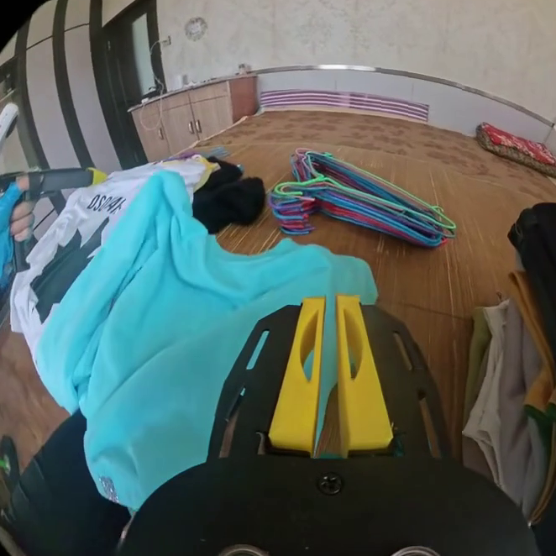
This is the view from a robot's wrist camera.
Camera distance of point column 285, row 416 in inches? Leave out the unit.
2.5

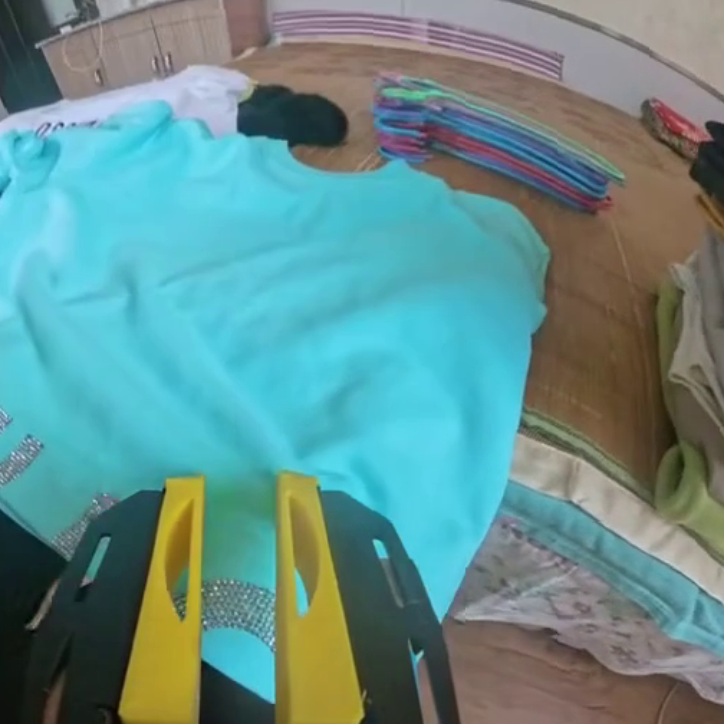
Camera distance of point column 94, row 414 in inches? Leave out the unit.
9.5

